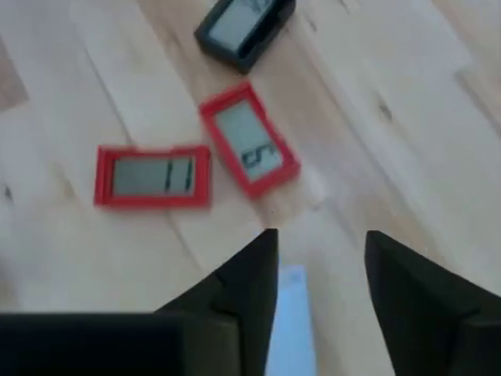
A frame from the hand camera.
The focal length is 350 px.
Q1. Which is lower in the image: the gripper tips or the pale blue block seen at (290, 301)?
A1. The pale blue block seen at (290, 301)

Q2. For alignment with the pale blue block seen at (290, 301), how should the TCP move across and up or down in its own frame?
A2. 0.4 inches to the left / 2.5 inches down

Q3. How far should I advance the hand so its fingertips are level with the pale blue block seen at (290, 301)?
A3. Approximately 2.0 inches

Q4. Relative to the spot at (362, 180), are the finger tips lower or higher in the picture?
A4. Lower

